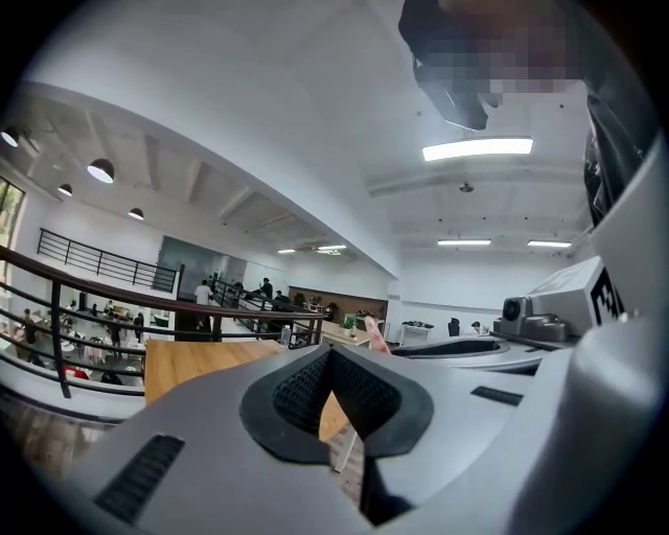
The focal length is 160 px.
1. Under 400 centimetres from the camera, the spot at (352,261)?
Nope.
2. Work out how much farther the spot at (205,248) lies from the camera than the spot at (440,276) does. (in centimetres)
That's about 101 centimetres.
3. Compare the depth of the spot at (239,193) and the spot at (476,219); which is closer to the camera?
It looks like the spot at (476,219) is nearer.
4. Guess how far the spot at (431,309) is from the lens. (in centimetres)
The depth is 398 centimetres.
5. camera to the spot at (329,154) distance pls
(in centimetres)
About 198 centimetres.
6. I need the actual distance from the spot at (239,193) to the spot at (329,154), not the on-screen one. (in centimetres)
Best guess: 311 centimetres.
